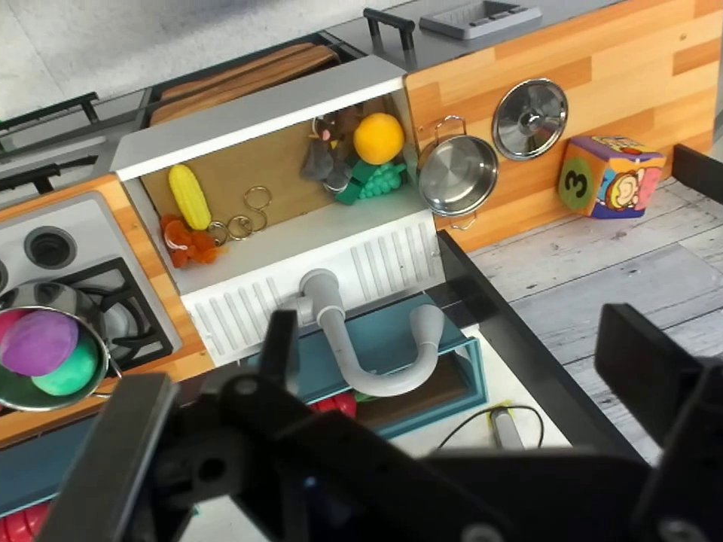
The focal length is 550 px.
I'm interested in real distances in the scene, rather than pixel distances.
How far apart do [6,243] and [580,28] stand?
634mm

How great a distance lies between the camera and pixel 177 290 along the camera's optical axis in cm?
62.0

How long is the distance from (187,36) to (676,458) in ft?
3.398

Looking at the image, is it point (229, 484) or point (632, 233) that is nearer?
point (229, 484)

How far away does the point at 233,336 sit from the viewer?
66.4 centimetres

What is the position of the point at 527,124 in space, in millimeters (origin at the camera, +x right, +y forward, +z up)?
(191, 636, 169)

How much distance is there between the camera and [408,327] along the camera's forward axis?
59.9cm

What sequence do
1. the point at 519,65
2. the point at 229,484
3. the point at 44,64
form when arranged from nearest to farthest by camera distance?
the point at 229,484
the point at 519,65
the point at 44,64

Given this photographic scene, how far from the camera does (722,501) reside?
3.03 inches

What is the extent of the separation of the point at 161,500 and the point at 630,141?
66.6cm

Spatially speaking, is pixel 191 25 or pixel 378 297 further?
pixel 191 25

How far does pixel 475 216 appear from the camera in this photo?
644 millimetres

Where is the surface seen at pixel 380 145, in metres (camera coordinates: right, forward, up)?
(0.022, 0.644, 0.146)

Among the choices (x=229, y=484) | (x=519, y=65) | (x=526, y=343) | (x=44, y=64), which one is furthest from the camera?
(x=44, y=64)

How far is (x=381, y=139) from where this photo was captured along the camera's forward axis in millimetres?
640

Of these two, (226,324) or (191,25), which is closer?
(226,324)

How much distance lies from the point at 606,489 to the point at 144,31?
1.043m

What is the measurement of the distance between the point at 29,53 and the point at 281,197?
565mm

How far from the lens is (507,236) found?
0.695 m

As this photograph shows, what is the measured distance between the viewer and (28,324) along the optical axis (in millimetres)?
498

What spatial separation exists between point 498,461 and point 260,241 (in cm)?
61.2

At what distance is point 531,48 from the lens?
0.598 meters

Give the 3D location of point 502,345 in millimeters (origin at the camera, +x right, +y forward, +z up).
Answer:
(145, 568, -76)
